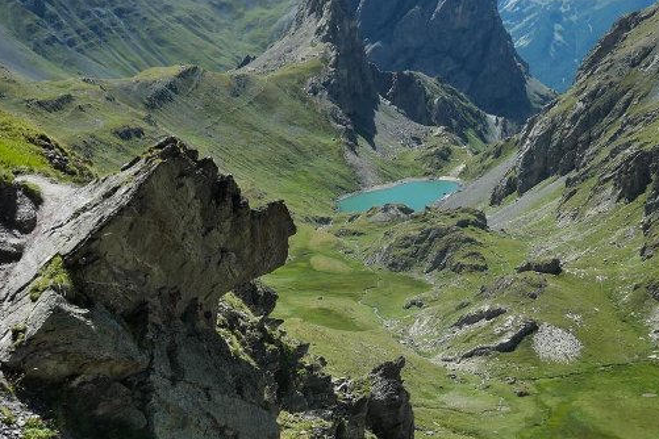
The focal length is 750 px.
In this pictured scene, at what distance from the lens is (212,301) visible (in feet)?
105

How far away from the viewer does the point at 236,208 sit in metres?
33.0

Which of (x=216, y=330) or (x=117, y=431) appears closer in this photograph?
(x=117, y=431)

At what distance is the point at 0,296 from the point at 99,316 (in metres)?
4.45

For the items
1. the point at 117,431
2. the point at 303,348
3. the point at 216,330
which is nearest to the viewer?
the point at 117,431

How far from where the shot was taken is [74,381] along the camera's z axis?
2367 cm

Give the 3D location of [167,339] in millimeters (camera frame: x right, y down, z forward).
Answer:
(-5952, 4573, 28159)

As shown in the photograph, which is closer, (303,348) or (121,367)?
(121,367)

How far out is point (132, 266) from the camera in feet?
91.0

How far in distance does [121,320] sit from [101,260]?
7.13ft

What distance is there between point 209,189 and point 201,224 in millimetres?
1560

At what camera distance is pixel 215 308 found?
32.2 meters

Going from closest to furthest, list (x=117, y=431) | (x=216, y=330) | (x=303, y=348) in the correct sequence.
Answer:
(x=117, y=431)
(x=216, y=330)
(x=303, y=348)

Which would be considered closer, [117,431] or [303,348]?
[117,431]

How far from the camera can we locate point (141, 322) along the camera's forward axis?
2754cm

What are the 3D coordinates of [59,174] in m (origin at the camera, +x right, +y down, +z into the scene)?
(-14.42, -2.23, 42.54)

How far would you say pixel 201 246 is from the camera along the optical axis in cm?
3089

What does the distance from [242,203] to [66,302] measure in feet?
35.2

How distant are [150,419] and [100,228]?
710 cm

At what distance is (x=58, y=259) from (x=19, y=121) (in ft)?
104

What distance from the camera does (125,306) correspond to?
27345 mm

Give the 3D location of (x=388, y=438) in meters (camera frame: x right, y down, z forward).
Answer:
(4.45, 16.41, 54.09)

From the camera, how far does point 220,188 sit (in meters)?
32.5
